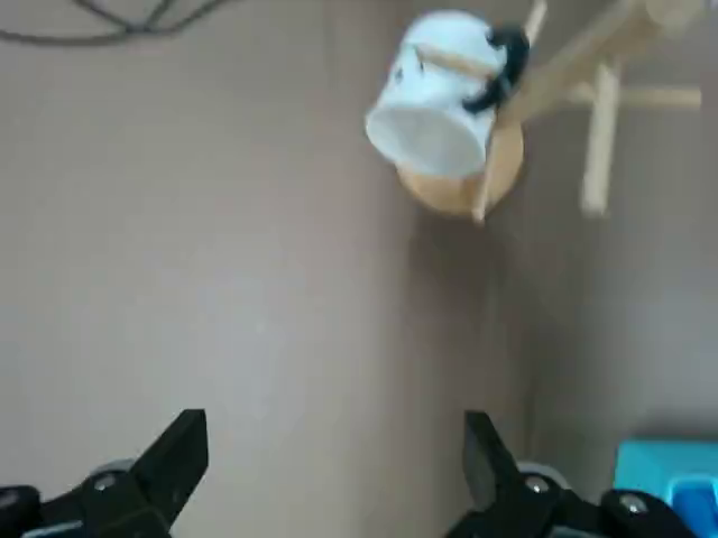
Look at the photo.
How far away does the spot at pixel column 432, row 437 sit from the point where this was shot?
approx. 21.9 inches
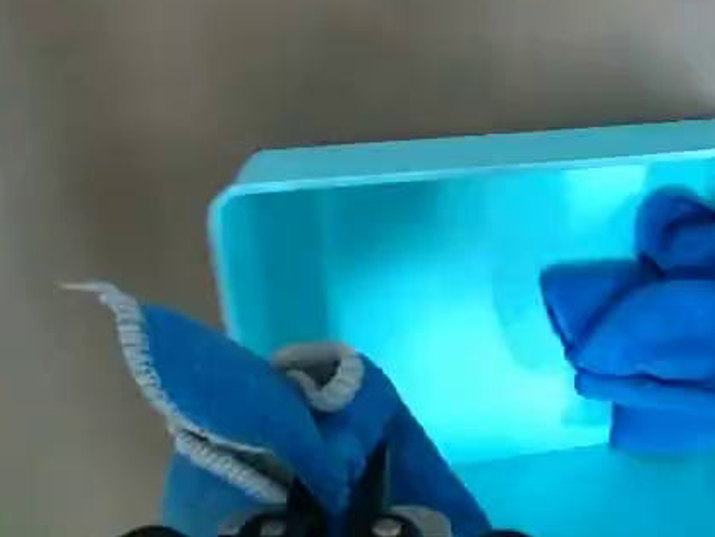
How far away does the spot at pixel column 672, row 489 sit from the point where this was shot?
approx. 15.7 inches
